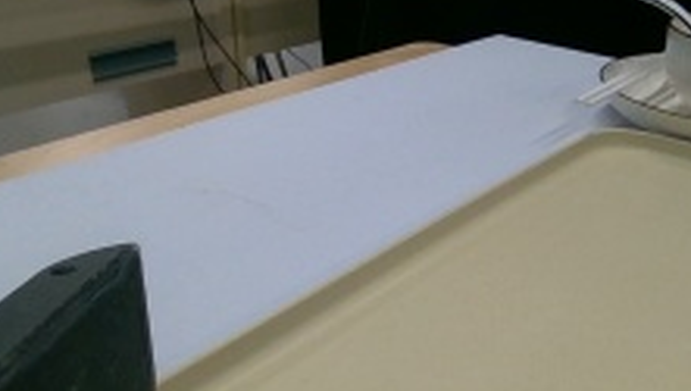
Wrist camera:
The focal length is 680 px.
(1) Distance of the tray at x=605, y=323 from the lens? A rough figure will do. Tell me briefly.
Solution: It's about 27 cm away.
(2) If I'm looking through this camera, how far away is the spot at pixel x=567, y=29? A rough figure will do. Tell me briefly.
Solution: Roughly 101 cm from the viewpoint.
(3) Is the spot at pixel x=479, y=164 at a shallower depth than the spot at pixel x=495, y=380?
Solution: No
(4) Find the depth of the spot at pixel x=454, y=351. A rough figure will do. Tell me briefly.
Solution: The camera is 25 cm from the spot at pixel x=454, y=351.
